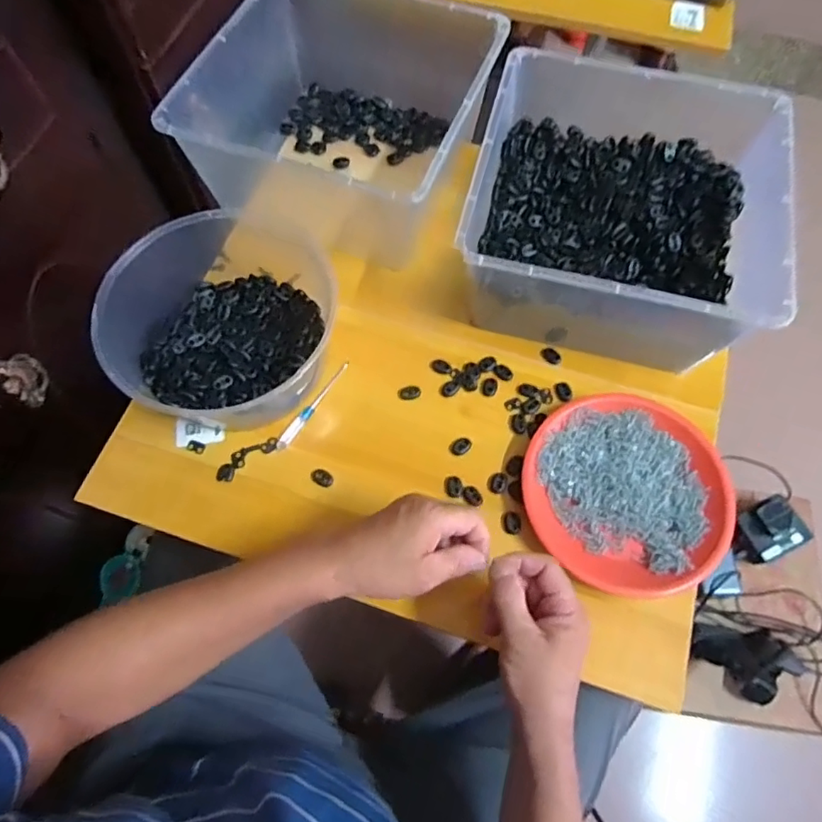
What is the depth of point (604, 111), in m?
0.53
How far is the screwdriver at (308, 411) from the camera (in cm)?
58.6
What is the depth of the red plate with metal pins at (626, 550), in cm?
54.0
